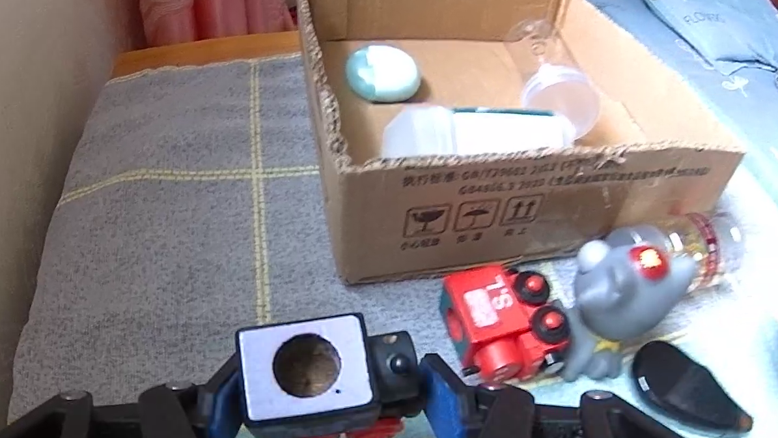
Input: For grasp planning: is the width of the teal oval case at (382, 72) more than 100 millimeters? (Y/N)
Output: N
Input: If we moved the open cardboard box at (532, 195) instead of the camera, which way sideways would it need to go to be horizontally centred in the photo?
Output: left
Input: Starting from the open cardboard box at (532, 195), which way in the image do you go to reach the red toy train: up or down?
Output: down
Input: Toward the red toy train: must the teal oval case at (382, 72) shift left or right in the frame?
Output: right
